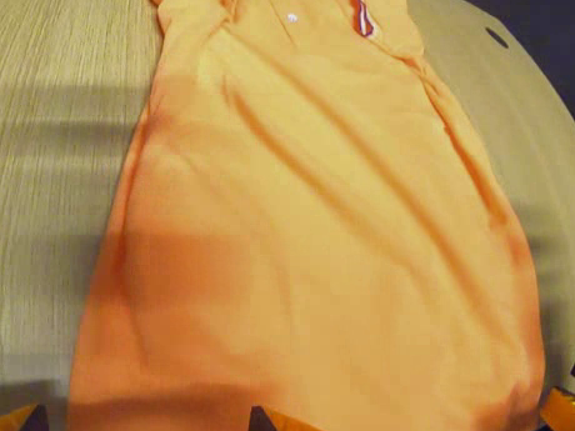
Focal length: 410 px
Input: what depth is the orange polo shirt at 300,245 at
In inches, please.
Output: 8.9 inches
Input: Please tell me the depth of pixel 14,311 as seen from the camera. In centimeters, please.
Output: 15.3 centimeters
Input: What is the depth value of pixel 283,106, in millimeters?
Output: 267 millimeters
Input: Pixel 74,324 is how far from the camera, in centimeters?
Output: 16.4 centimeters
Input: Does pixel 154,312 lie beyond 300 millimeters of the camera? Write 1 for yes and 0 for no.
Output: 0
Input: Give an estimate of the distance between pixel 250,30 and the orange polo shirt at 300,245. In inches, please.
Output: 8.1 inches
